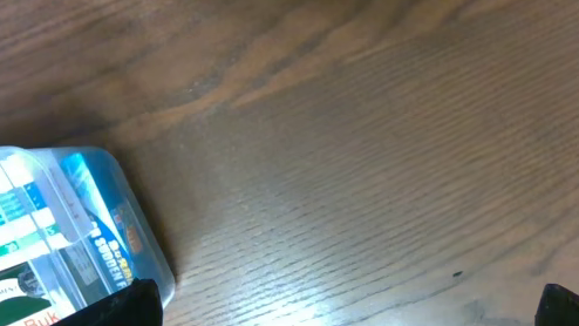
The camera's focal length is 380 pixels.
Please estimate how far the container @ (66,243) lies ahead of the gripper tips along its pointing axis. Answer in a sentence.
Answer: The approach depth from the fingertips to the container @ (66,243) is about 89 millimeters.
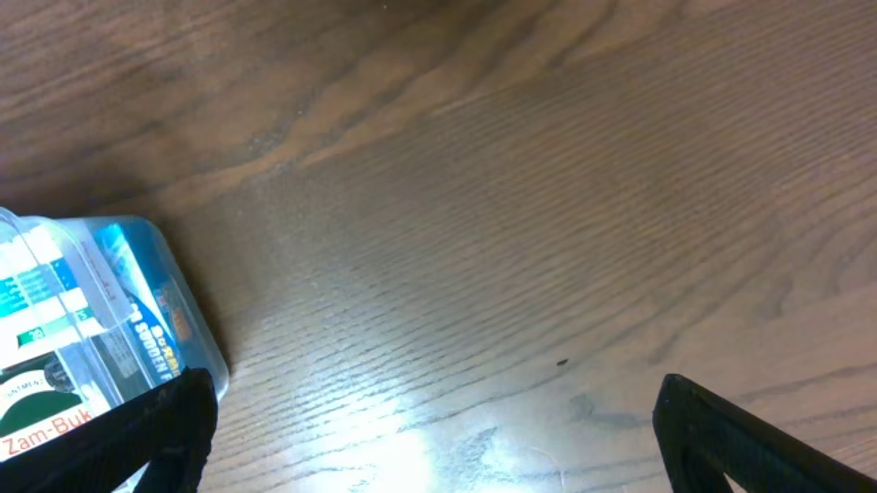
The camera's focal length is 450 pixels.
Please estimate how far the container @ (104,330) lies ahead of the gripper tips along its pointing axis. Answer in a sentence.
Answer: The approach depth from the fingertips to the container @ (104,330) is about 88 millimeters.
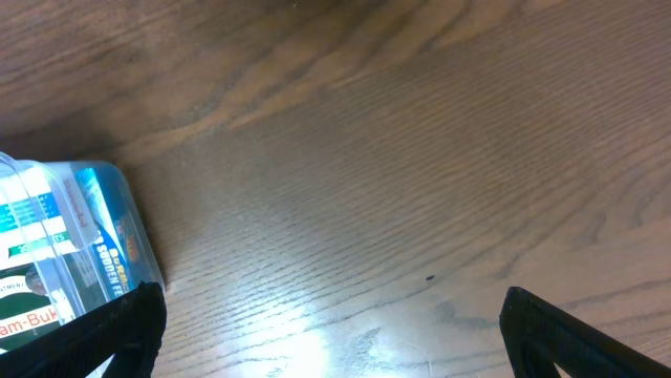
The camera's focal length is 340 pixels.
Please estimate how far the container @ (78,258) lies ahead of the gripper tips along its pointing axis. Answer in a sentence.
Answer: The approach depth from the fingertips to the container @ (78,258) is about 87 millimeters.
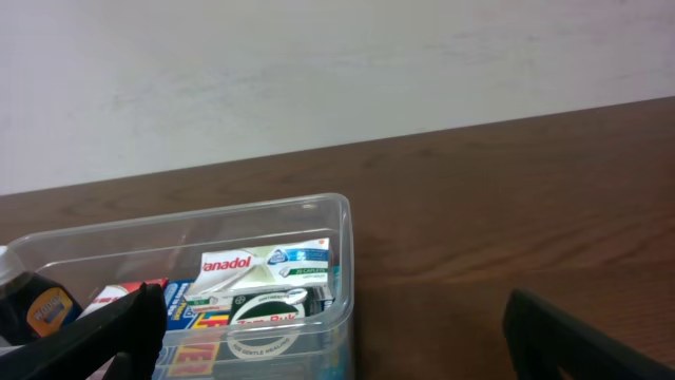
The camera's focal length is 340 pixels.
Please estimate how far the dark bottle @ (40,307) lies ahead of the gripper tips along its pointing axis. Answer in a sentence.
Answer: The approach depth from the fingertips to the dark bottle @ (40,307) is about 164 millimeters.
